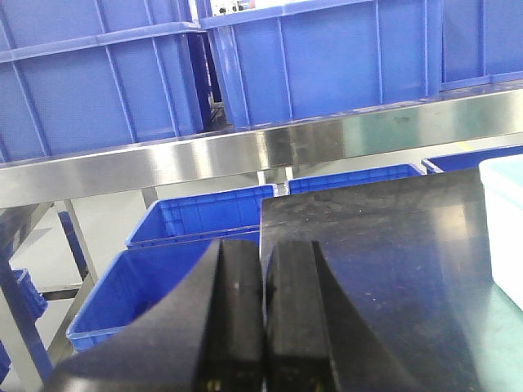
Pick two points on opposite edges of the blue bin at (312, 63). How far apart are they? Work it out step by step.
Physical size ≈ 32.2 cm
Edges: (216, 63), (440, 63)
Apparent size = 440 - 216 = 224 px
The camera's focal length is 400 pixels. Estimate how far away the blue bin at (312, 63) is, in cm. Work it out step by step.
Depth = focal length × physical size / apparent size = 400 × 32.2 / 224 = 57.5 cm
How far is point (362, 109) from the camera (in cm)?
57.6
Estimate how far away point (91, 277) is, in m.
1.416
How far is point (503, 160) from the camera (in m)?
0.324
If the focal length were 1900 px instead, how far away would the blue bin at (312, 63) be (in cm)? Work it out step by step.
Depth = focal length × physical size / apparent size = 1900 × 32.2 / 224 = 273.1 cm
